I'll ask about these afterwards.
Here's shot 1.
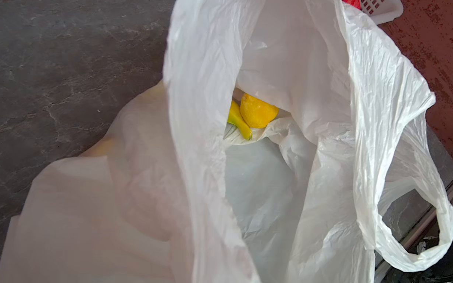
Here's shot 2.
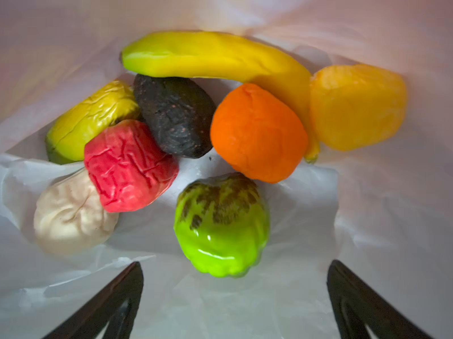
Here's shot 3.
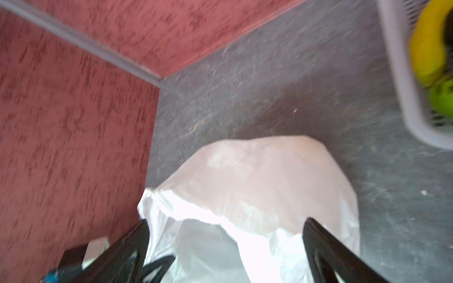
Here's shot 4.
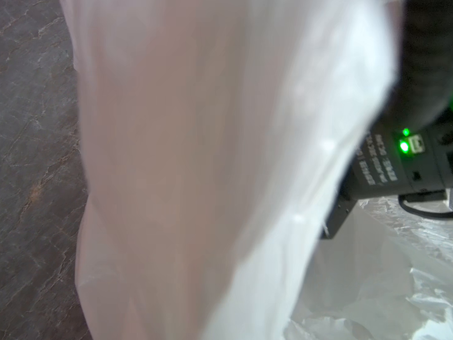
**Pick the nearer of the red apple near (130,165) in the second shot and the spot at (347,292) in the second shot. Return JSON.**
{"answer": "spot at (347,292) in the second shot"}

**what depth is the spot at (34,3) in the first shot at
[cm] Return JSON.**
{"answer_cm": 37.9}

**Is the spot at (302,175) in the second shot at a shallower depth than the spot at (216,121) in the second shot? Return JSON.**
{"answer": false}

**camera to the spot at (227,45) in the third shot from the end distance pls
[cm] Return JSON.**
{"answer_cm": 14.9}

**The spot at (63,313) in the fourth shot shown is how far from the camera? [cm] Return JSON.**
{"answer_cm": 22.1}

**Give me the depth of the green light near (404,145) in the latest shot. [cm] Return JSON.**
{"answer_cm": 8.6}

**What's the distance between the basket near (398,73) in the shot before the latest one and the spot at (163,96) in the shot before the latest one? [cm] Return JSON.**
{"answer_cm": 80.1}

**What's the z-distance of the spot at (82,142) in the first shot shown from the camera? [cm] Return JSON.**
{"answer_cm": 31.2}

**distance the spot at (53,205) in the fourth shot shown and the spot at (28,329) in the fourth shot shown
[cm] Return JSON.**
{"answer_cm": 11.2}

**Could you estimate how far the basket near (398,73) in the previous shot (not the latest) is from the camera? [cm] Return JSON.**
{"answer_cm": 20.0}

